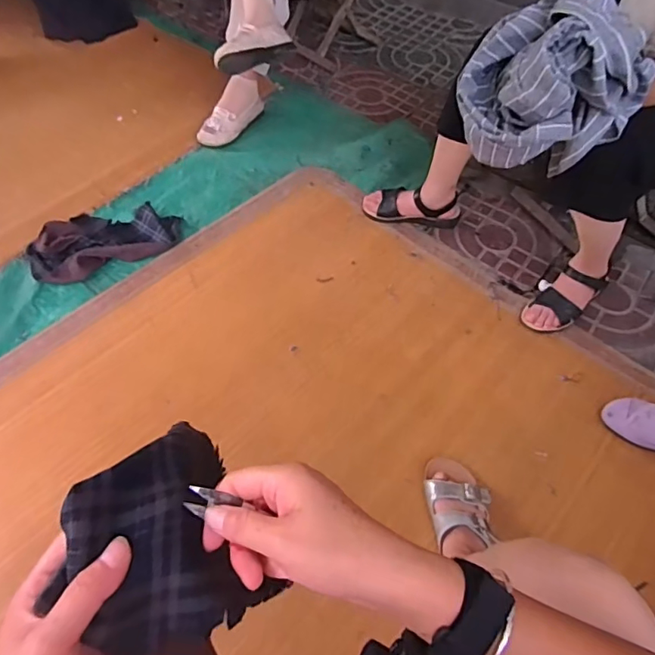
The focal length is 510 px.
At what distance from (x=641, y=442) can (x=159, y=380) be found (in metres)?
0.98

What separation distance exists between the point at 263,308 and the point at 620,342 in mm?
845

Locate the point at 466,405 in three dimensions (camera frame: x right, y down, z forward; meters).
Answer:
(0.291, 0.163, 1.074)

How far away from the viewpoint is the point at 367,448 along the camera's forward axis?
1.02m

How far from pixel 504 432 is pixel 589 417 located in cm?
18.8

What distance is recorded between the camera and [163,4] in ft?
6.74

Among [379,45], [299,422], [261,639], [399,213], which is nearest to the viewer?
[261,639]

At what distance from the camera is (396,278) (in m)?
1.27

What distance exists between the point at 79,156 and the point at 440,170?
1.06 metres

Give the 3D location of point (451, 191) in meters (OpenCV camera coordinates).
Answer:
(0.311, -0.339, 1.279)

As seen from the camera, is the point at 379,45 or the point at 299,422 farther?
the point at 379,45

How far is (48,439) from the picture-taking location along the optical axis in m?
0.98

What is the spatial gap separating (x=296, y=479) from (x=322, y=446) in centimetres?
72.2

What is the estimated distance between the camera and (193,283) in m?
1.22

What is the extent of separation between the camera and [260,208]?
1362mm

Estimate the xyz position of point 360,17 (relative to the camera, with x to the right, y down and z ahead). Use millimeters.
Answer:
(133, -1250, 2067)

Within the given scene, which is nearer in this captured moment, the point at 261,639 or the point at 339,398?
the point at 261,639

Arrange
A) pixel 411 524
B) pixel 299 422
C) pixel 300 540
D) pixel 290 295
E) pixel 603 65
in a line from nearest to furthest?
1. pixel 300 540
2. pixel 603 65
3. pixel 411 524
4. pixel 299 422
5. pixel 290 295

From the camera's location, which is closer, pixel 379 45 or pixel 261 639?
pixel 261 639

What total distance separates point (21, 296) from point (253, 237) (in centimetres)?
55.6

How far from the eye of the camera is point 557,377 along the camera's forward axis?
1128mm

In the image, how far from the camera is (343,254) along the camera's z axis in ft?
4.28

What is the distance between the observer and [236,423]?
1.03 meters
